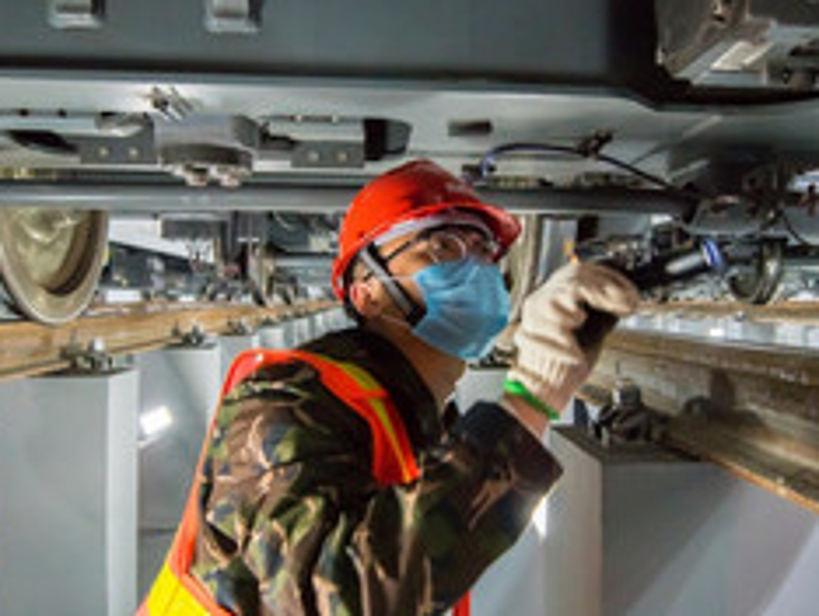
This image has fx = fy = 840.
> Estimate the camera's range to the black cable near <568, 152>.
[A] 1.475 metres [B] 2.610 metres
[A]
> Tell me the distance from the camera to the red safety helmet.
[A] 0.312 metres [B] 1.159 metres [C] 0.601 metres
[B]
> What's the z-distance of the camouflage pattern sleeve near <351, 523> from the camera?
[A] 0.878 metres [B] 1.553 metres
[A]
